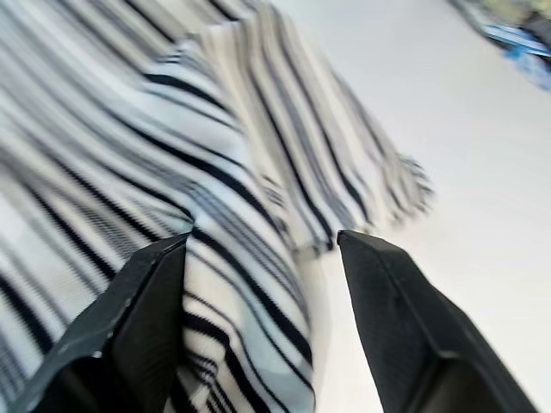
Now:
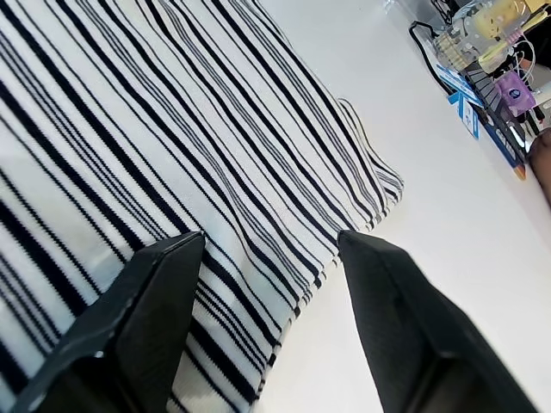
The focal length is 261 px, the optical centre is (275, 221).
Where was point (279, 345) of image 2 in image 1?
moved
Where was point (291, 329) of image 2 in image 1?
moved
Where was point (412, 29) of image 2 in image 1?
out of view
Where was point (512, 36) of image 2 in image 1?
out of view
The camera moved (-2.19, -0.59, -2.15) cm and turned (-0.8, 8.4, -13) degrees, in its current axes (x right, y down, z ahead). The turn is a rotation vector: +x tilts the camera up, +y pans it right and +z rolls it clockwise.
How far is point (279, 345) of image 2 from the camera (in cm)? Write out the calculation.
Same point in image 1: it moved, so can't triangulate
Depth by eye ≈ 10.0 cm
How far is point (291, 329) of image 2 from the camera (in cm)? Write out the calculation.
Same point in image 1: it moved, so can't triangulate
Depth by eye ≈ 10.5 cm
